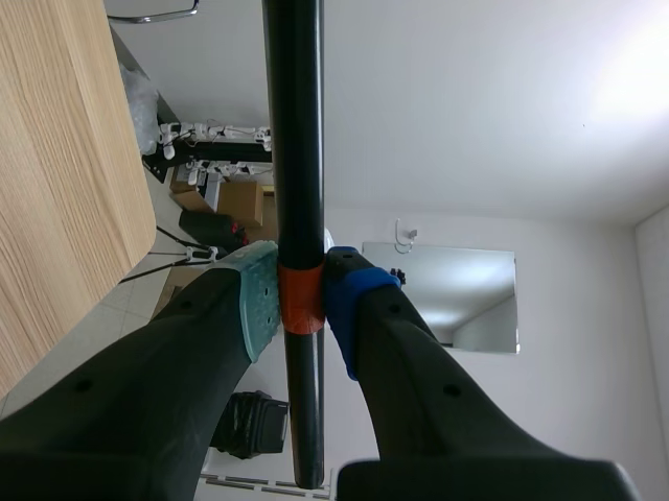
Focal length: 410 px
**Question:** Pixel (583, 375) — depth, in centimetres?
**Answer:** 226.7cm

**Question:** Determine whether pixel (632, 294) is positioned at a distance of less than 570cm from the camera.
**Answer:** yes

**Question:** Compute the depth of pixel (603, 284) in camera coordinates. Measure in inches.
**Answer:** 94.2in

